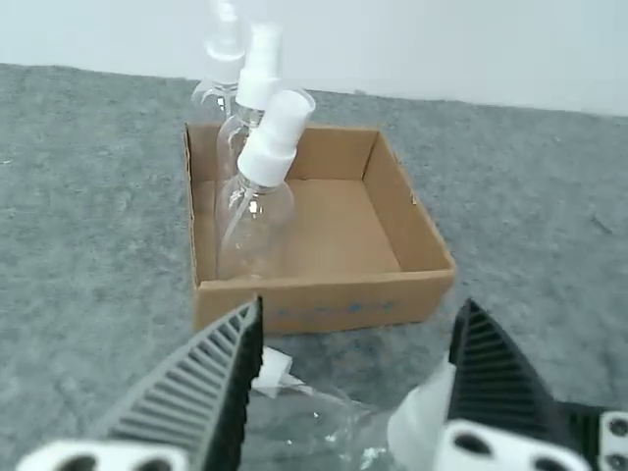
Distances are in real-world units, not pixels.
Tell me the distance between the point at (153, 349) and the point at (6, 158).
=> 0.197 m
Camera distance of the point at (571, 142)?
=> 0.487 m
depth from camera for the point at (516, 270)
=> 0.335 m
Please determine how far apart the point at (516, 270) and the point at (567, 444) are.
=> 0.279 m
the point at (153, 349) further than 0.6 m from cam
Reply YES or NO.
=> NO
